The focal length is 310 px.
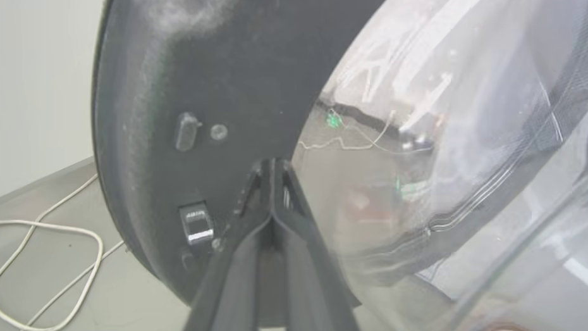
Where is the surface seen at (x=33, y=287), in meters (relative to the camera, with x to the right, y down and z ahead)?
(-0.526, 0.248, 0.610)

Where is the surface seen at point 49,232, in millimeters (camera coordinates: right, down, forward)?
(-578, 159, 713)

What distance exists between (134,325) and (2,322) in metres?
0.25

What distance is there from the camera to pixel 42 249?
67.8 cm

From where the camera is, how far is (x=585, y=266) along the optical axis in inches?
18.18

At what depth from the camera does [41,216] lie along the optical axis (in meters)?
0.75

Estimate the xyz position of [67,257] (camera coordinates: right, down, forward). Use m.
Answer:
(-0.498, 0.203, 0.669)

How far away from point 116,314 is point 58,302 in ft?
0.42

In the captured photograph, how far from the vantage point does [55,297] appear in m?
0.59

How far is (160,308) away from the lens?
1.932 ft

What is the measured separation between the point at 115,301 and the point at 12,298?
0.694ft

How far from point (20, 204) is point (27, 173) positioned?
0.08m

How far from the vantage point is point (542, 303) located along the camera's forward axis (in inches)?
19.94

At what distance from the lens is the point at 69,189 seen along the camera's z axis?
2.729 feet

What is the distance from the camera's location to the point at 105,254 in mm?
675

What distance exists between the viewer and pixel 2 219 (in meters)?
0.72
